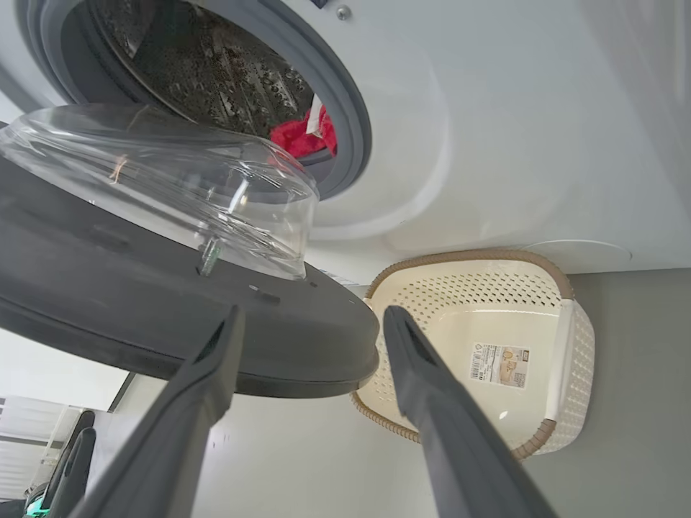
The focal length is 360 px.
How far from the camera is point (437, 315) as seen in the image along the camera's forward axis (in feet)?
2.079

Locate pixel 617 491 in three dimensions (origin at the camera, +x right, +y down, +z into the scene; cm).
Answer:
(28.6, 24.5, 39.6)

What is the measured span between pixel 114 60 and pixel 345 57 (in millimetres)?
288

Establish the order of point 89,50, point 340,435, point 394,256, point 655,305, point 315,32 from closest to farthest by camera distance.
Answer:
point 315,32 → point 89,50 → point 655,305 → point 394,256 → point 340,435

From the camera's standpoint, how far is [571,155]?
0.264m

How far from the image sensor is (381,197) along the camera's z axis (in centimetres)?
42.7

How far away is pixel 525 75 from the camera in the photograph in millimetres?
210

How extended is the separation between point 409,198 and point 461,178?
87 millimetres

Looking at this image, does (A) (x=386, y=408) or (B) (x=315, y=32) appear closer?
(B) (x=315, y=32)

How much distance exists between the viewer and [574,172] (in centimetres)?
28.0

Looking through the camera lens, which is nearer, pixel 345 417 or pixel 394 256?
pixel 394 256

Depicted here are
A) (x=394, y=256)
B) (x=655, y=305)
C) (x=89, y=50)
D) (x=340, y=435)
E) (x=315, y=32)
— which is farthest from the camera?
(x=340, y=435)

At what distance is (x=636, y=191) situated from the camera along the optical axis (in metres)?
0.285

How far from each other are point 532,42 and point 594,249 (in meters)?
0.275

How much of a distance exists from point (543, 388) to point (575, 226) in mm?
237

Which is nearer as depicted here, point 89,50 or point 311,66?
point 311,66

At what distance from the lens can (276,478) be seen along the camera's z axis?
2.538 feet

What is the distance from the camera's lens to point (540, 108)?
0.756 feet

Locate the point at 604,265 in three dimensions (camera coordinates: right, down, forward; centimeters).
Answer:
(28.2, 0.7, 41.9)

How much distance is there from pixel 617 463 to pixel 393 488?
1.020 ft

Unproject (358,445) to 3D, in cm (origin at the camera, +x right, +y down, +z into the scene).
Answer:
(2.3, 34.3, 65.8)

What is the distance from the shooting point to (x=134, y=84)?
38.0 cm

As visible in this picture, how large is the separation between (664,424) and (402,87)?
1.422ft
